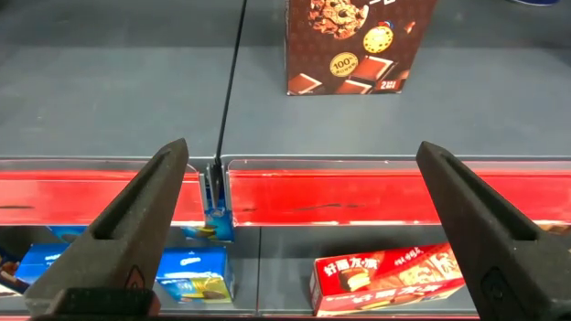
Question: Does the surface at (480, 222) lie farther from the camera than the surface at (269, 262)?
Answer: no

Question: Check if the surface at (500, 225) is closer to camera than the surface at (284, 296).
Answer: yes

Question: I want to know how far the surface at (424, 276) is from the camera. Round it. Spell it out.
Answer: forty-four centimetres

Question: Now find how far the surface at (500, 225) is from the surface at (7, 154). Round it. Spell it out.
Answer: twenty-seven centimetres

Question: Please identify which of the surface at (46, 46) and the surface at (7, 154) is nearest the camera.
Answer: the surface at (7, 154)

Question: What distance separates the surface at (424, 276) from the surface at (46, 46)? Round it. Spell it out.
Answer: fifty-four centimetres

